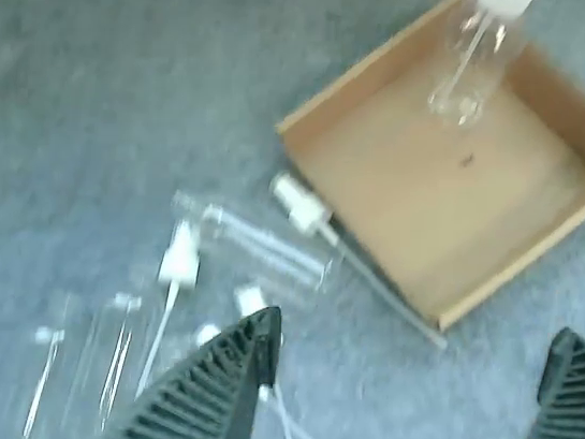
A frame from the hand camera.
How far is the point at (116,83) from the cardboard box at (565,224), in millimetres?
about 317 millimetres
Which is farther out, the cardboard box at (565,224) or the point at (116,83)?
the point at (116,83)
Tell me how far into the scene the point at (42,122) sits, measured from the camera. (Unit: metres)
about 0.370 metres
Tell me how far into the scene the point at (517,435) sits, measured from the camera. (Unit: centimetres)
about 27.1 centimetres
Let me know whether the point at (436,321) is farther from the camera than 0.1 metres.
yes
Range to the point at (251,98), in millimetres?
about 349 millimetres
